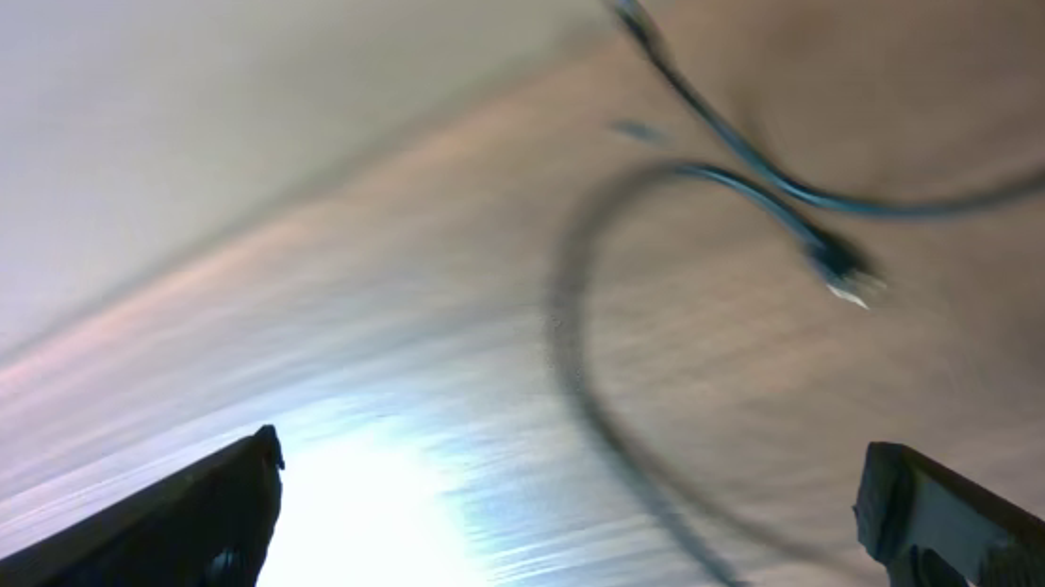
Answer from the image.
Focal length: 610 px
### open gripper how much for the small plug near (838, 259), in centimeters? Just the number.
1.7

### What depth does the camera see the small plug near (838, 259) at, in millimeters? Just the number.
230

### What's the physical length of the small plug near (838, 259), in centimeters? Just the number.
2.8

